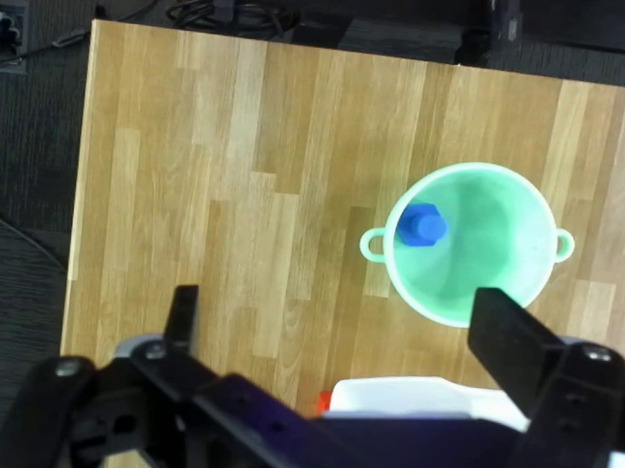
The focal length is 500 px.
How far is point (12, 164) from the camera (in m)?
1.295
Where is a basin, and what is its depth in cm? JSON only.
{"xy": [491, 247], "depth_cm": 52.1}
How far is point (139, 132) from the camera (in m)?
0.533
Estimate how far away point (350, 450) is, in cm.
7.7
